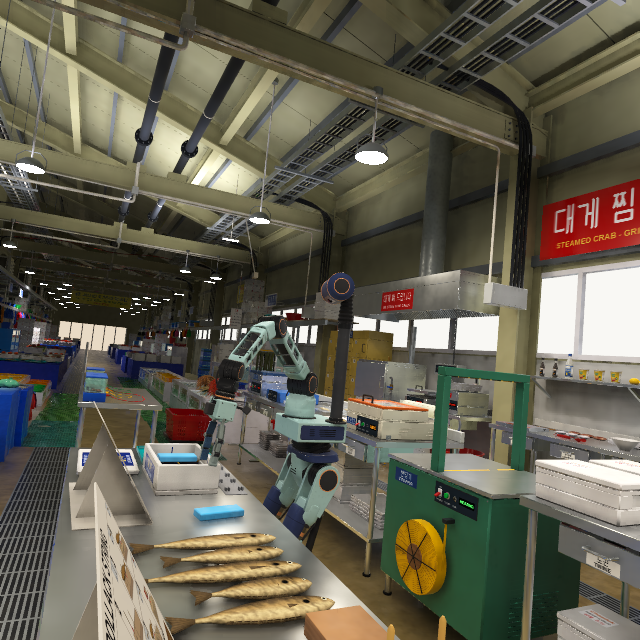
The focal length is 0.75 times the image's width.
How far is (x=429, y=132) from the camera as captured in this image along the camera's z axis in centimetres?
688.8

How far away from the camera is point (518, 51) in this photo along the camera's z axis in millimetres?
4202

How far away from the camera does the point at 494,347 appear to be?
5.81 meters

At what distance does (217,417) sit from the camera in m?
1.50

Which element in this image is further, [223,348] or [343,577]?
[223,348]

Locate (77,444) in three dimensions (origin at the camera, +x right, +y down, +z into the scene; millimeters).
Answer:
(-1719, 882, 3449)

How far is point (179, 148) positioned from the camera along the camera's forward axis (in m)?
10.42

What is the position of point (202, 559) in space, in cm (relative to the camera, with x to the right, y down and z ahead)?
(-26.0, 52.9, 107.5)

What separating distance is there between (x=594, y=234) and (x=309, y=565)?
461.8 centimetres

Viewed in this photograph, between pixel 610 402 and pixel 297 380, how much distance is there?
11.822 feet

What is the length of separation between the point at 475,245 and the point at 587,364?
2185mm

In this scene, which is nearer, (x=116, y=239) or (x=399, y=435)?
(x=399, y=435)

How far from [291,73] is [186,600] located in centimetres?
425.0

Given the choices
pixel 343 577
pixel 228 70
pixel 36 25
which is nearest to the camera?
pixel 343 577

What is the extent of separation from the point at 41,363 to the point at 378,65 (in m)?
9.81

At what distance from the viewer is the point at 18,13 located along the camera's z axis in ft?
24.10

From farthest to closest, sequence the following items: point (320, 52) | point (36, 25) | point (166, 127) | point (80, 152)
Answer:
point (80, 152) > point (166, 127) > point (36, 25) > point (320, 52)

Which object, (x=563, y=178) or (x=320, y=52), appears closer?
(x=320, y=52)

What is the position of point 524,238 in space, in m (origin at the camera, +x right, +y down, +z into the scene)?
(2.112, -0.842, 5.026)

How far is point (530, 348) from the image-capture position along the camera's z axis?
17.171ft

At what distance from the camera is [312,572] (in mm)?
1092

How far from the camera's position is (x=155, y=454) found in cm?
166.2

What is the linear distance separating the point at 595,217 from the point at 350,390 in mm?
4282
